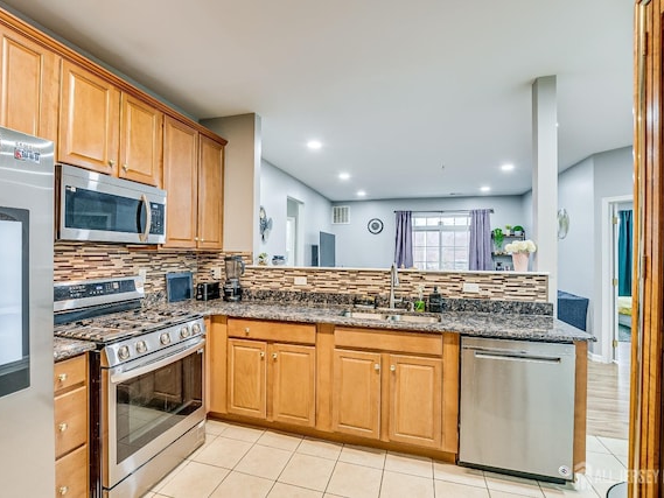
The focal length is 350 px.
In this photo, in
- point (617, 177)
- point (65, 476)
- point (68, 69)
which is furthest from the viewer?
point (617, 177)

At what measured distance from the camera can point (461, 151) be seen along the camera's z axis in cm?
451

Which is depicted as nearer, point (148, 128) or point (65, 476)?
point (65, 476)

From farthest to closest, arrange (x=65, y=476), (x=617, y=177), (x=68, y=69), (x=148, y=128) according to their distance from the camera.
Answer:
(x=617, y=177) → (x=148, y=128) → (x=68, y=69) → (x=65, y=476)

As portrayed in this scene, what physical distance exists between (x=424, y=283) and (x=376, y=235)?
5.70m

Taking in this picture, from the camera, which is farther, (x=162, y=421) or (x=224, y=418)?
(x=224, y=418)

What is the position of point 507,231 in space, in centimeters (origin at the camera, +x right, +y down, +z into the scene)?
(367, -37, 753)

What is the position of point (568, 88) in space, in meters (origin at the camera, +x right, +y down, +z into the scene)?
(1.83, -1.25, 2.78)

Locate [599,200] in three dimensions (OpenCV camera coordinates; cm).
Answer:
(336, -62, 454)

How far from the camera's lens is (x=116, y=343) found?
1725mm

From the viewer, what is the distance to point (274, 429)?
260cm

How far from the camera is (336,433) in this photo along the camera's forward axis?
2421mm

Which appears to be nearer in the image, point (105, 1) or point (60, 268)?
point (105, 1)

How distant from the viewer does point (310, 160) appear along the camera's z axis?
4.94 metres

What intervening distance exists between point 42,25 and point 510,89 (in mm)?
3138

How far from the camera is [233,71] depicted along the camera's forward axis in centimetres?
252

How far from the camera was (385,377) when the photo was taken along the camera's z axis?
2.31 metres

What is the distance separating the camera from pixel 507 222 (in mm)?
7685

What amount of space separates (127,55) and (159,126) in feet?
1.53

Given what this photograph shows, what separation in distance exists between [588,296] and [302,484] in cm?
445

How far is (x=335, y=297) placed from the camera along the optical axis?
9.74 feet

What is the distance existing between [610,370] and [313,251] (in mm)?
4867

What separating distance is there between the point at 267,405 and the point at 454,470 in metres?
1.28
